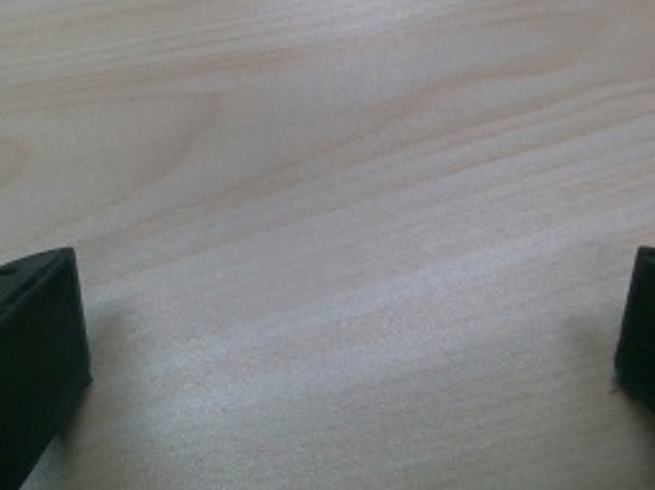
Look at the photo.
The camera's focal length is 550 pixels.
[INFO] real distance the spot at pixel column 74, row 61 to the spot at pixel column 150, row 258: 0.056 metres
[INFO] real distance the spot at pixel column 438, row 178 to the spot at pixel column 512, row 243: 0.020 metres
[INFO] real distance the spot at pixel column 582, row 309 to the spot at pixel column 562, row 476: 0.030 metres
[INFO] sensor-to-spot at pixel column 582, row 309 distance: 0.104 metres
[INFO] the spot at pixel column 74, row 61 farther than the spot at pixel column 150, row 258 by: 0.020 metres
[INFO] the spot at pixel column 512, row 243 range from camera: 0.109 metres
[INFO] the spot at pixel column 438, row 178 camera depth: 0.115 metres
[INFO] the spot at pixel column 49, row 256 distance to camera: 0.077 metres
